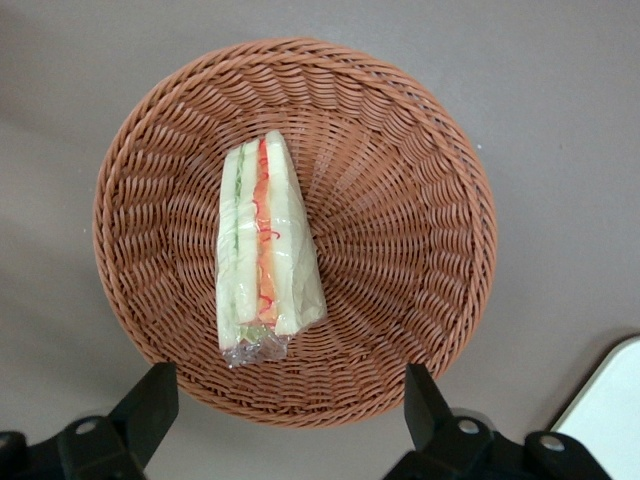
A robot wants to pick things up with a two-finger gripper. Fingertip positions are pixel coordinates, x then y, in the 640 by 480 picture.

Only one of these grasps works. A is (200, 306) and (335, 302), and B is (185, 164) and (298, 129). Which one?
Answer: A

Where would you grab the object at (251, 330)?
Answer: [[193, 297], [327, 253]]

